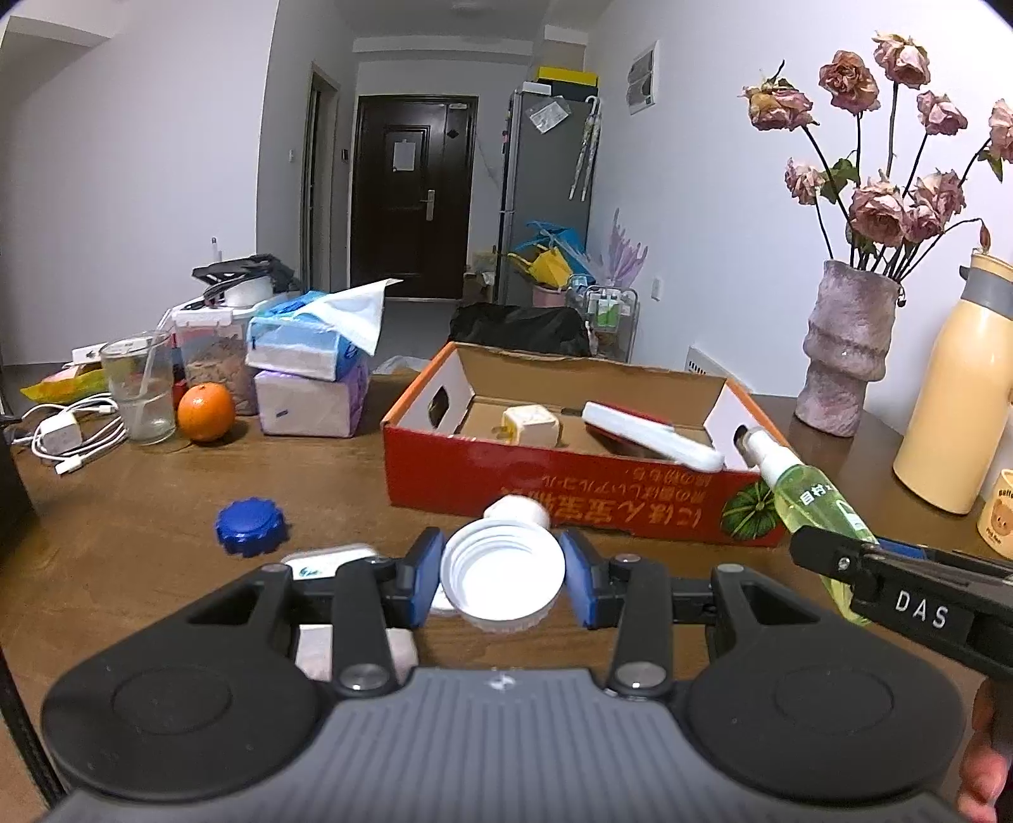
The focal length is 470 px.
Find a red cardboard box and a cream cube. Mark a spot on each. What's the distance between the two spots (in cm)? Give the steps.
Red cardboard box: at (570, 501), depth ≈ 33.2 cm
Cream cube: at (532, 425), depth ≈ 43.5 cm
Gap in the image plane ≈ 5.8 cm
Depth gap = 43.5 - 33.2 = 10.3 cm
Straight-line distance = √(gap in the image plane² + depth gap²) = √(5.8² + 10.3²) = 11.8 cm
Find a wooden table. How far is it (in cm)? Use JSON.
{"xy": [159, 501], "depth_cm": 31.8}
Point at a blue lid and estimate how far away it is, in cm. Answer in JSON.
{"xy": [249, 527], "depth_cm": 28.6}
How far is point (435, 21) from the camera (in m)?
2.92
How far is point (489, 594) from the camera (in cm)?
13.1
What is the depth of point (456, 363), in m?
0.52
